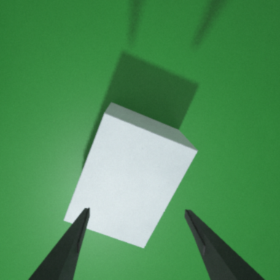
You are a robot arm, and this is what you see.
So is the spot at (246, 189) further from the camera than 50 cm, would you say? Write 1 for yes and 0 for no.
0
Tell me whether the spot at (10, 183) is closer to the camera than the box located at (130, 175). Write 1 for yes and 0 for no.
0
Along the viewing direction, how far away is the spot at (46, 162)? Roughly is fine.
About 30 cm from the camera.
Work out how far the spot at (218, 92) is from the camera's viewpoint. Roughly is fine.
I'd estimate 29 cm.
Looking at this photo, what's the depth of the spot at (43, 47)? Roughly is fine.
Maybe 26 cm.
